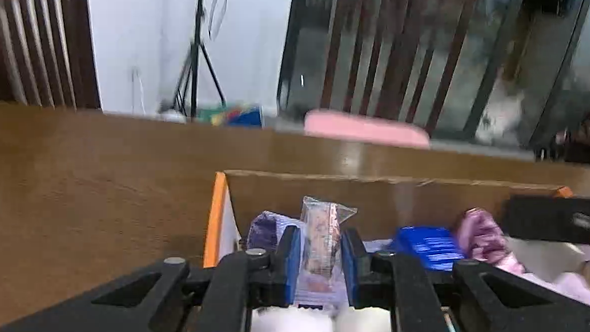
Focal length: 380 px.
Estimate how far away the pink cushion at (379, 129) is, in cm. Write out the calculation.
Real size ~ 37.3 cm
Endpoints: (304, 120), (428, 136)
Size in the image = sqrt((428 - 304)**2 + (136 - 120)**2) = 125 px
Depth = focal length * real size / size in the image = 380 * 37.3 / 125 = 113.4 cm
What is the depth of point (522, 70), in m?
2.28
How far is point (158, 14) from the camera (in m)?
1.51
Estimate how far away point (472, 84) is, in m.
2.06
